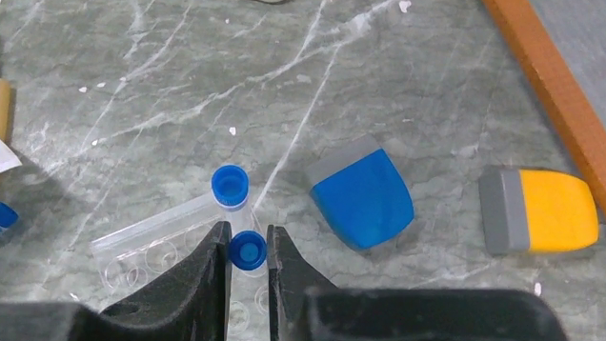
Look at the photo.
Suppose a lens blur is added that grows stronger with distance from the camera. Which of the blue wedge or the blue-capped tube would be more blurred? the blue wedge
Dragging both straight at the camera, does the blue-capped tube reach it before the yellow block near x=547, y=209? yes
Which side of the blue-capped tube, right or left in the camera view, faces away from the yellow block near x=547, y=209? left
If an outpainting tool extended the scene outward past the blue wedge, away from the yellow block near x=547, y=209, which border would grow, left or right? left
Turn the photo upside down with a half-turn. Is the blue wedge then to the right or left of the blue-capped tube? left
